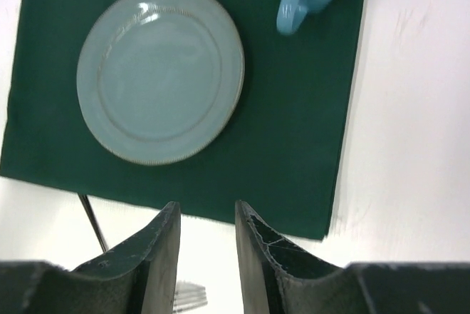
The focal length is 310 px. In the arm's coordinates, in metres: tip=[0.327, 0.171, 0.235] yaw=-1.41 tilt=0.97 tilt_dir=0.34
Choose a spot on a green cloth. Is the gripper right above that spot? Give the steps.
Green cloth: at (267, 164)
Spot straight below the gripper: (257, 196)
Error right in the picture ≈ 0.013 m
Error up in the picture ≈ 0.037 m
Picture right, in the arm's axes = (cos(yaw), sin(yaw)) = (cos(-1.41), sin(-1.41)) = (0.160, -0.987)
Picture up, in the arm's axes = (-sin(yaw), cos(yaw)) = (0.987, 0.160)
Move = error right · picture right + error up · picture up = 0.013 · (0.160, -0.987) + 0.037 · (0.987, 0.160) = (0.039, -0.007) m
New position = tip + move = (0.327, 0.171) + (0.039, -0.007) = (0.366, 0.164) m
Length of the move = √(0.039² + (-0.007)²) = 0.040 m
Lined up (within 0.02 m)? 0.040 ≥ 0.02, so no
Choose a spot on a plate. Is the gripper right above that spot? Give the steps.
Plate: at (159, 64)
Spot straight below the gripper: (257, 196)
Error right in the picture ≈ -0.118 m
Error up in the picture ≈ 0.165 m
Picture right, in the arm's axes = (cos(yaw), sin(yaw)) = (cos(-1.41), sin(-1.41)) = (0.160, -0.987)
Picture up, in the arm's axes = (-sin(yaw), cos(yaw)) = (0.987, 0.160)
Move = error right · picture right + error up · picture up = -0.118 · (0.160, -0.987) + 0.165 · (0.987, 0.160) = (0.144, 0.143) m
New position = tip + move = (0.327, 0.171) + (0.144, 0.143) = (0.471, 0.314) m
Length of the move = √(0.144² + 0.143²) = 0.203 m
Lined up (within 0.02 m)? 0.203 ≥ 0.02, so no
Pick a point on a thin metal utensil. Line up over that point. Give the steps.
Thin metal utensil: at (189, 292)
Spot straight below the gripper: (257, 196)
Error right in the picture ≈ -0.085 m
Error up in the picture ≈ -0.121 m
Picture right, in the arm's axes = (cos(yaw), sin(yaw)) = (cos(-1.41), sin(-1.41)) = (0.160, -0.987)
Picture up, in the arm's axes = (-sin(yaw), cos(yaw)) = (0.987, 0.160)
Move = error right · picture right + error up · picture up = -0.085 · (0.160, -0.987) + (-0.121) · (0.987, 0.160) = (-0.133, 0.065) m
New position = tip + move = (0.327, 0.171) + (-0.133, 0.065) = (0.194, 0.236) m
Length of the move = √((-0.133)² + 0.065²) = 0.148 m
Lined up already (within 0.02 m)? 0.148 ≥ 0.02, so no
